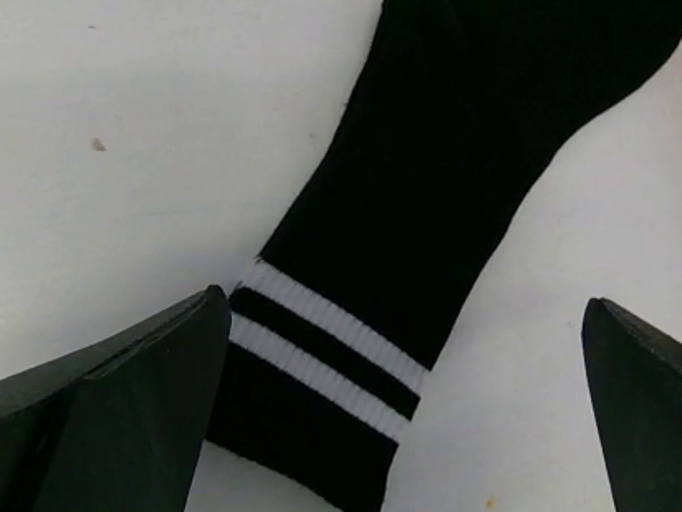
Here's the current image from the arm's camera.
If the robot picked up the black sock, which horizontal direction would it need to carry it to reach the striped cuff?
Left.
Toward the striped cuff, does the black sock need to move up or down in the image?
Down.
Looking at this image, if the gripper moves 3.4 inches forward, will the fingertips travel beyond the black sock? (yes/no)
No.
